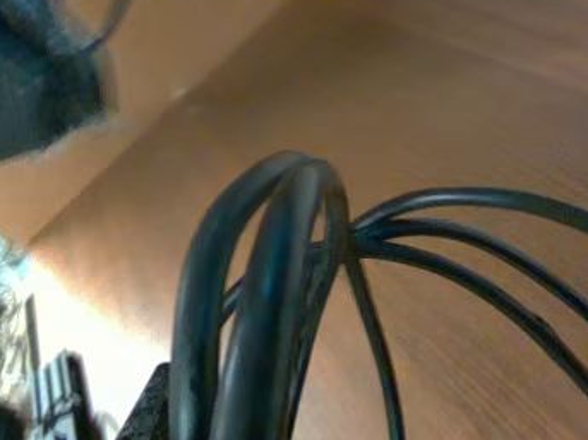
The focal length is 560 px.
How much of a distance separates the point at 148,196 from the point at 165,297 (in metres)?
0.22

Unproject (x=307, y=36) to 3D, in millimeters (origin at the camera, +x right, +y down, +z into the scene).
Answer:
(19, -282, 855)

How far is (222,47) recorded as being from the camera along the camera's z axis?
959mm

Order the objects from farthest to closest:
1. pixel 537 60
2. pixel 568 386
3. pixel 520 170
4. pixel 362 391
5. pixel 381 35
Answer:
pixel 381 35
pixel 537 60
pixel 520 170
pixel 362 391
pixel 568 386

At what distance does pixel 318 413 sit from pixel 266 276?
0.44 meters

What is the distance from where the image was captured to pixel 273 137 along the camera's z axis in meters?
0.75

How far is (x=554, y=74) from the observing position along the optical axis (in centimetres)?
56.3

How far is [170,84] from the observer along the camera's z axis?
95.1cm

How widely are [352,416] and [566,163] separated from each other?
0.28 m

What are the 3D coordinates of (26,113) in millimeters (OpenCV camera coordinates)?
(-57, -23, 111)

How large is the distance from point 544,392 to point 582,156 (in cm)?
20.5

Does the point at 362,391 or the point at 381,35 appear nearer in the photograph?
the point at 362,391

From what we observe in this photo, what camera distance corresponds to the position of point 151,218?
2.576ft

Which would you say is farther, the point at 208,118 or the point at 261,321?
the point at 208,118

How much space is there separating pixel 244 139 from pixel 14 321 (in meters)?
2.13

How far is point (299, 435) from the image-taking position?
1.549 feet

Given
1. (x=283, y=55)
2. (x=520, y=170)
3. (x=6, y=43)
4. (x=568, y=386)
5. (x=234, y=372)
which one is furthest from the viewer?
(x=283, y=55)

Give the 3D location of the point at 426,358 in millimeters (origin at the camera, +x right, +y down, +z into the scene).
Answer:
(101, 108, 457)

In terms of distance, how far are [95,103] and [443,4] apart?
691 mm

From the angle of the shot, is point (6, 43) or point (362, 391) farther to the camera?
point (362, 391)

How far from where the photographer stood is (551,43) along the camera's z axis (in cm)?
58.8

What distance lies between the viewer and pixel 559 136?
0.52m

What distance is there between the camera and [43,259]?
2.922ft
